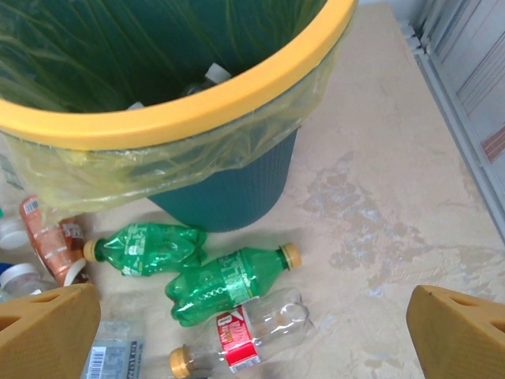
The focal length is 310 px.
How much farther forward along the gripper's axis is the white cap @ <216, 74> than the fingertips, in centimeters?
About 35.8 centimeters
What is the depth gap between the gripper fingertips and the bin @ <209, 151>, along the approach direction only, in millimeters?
About 112 millimeters
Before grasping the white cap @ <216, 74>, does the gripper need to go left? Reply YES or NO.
YES
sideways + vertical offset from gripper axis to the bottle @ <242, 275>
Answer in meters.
0.012 meters left; 0.169 meters down
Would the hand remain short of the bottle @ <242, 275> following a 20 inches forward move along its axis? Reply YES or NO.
NO
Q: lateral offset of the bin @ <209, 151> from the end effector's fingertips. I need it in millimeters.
27 millimeters left
